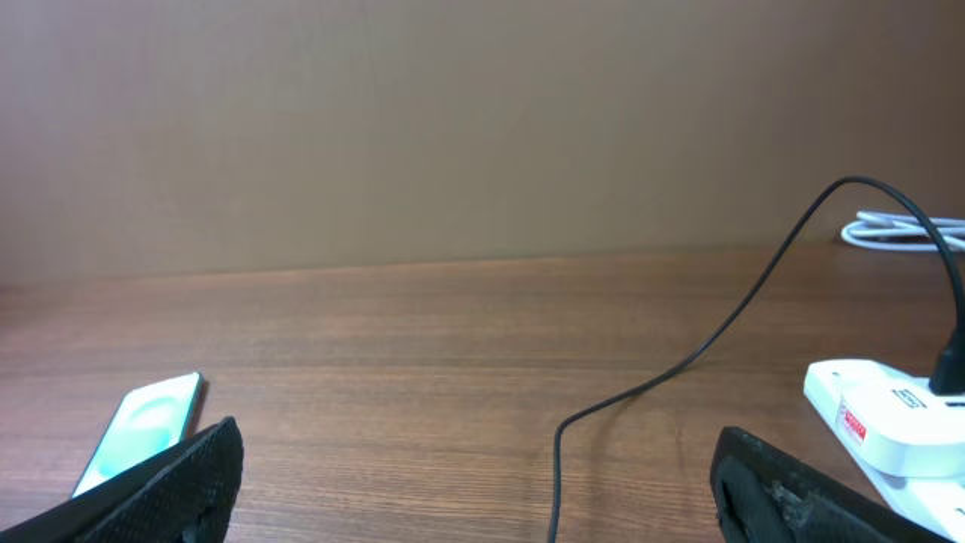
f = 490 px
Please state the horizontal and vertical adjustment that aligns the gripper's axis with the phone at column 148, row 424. The sideways and vertical offset from the gripper's axis to the phone at column 148, row 424 is 27.4 cm left and 21.2 cm down.
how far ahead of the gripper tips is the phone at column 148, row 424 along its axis Projected onto the approach axis, the distance from the fingertips to the phone at column 148, row 424 comes to 23.8 cm.
